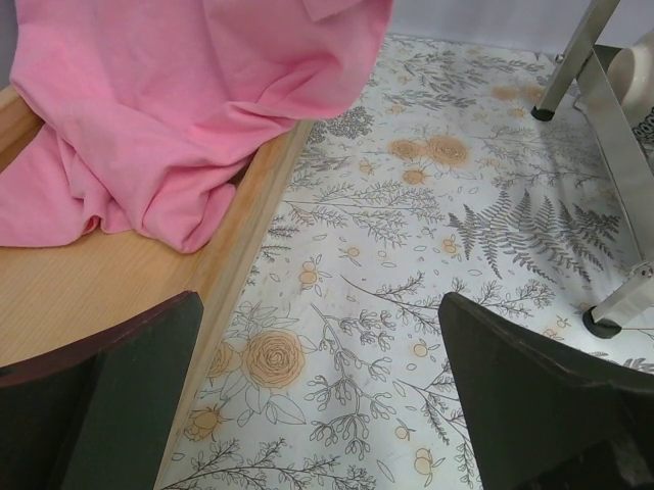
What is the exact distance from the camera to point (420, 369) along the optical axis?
25.5 centimetres

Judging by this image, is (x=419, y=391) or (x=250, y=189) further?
(x=250, y=189)

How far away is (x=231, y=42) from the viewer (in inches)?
10.65

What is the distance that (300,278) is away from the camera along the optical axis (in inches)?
11.47

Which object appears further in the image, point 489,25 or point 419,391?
point 489,25

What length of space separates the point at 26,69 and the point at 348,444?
14.51 inches

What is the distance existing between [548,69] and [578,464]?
1.841 ft

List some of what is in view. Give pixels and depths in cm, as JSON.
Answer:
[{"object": "wooden tray", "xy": [113, 275], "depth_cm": 27.3}]

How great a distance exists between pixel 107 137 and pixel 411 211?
0.24 m

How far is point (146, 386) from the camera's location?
0.345 feet

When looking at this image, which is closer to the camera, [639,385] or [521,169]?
[639,385]

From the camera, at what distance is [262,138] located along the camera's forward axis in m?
0.30

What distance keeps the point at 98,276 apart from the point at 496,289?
285mm

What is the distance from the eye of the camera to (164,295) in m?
0.27

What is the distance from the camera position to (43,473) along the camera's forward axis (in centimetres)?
7.0

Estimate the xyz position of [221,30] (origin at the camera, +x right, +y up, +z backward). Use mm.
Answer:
(-73, 148, -263)

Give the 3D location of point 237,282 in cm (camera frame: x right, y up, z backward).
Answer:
(-6.1, -2.1, -26.5)

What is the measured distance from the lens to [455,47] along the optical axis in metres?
0.52
